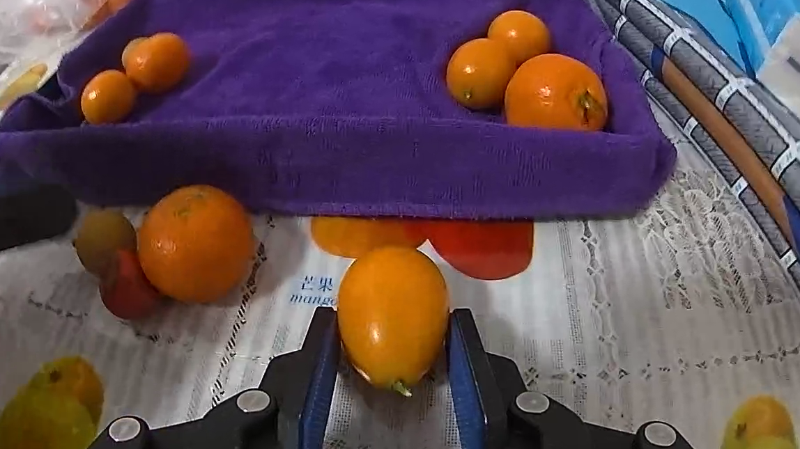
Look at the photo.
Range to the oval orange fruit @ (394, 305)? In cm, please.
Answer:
Approx. 10.4 cm
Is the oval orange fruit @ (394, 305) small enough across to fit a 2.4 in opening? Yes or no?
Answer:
Yes
